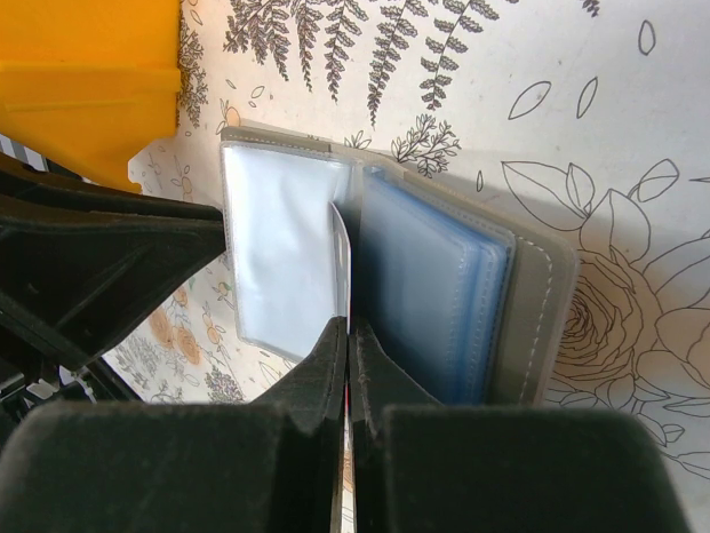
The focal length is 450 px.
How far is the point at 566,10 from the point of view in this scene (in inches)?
3.94

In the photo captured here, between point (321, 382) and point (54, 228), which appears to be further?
point (54, 228)

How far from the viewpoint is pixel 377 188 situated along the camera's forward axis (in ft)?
0.438

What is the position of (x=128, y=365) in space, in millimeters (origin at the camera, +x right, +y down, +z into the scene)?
(-211, 92, 413)

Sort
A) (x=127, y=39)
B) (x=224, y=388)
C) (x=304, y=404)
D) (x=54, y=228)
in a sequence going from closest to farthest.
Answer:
(x=304, y=404)
(x=54, y=228)
(x=127, y=39)
(x=224, y=388)

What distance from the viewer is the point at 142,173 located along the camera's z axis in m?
0.270

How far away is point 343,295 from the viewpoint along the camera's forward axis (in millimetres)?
163

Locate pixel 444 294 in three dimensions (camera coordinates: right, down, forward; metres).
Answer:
(0.022, 0.007, 0.111)

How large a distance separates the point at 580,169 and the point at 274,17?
0.118 meters

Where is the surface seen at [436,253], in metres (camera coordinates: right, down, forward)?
(0.020, -0.003, 0.112)

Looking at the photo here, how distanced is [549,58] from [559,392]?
0.090 meters

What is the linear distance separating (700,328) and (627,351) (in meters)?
0.017

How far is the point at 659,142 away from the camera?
0.314 ft

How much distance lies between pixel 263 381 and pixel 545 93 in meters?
0.200

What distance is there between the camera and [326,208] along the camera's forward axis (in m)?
0.164

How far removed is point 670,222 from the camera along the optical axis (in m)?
0.099

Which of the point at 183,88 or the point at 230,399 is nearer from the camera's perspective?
the point at 183,88

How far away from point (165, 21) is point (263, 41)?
0.055 m

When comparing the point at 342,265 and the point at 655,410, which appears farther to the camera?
the point at 342,265

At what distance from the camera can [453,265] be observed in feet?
0.350

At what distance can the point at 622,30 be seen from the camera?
9.4cm

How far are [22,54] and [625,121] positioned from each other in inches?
7.40

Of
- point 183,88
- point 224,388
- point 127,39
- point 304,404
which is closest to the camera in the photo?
point 304,404
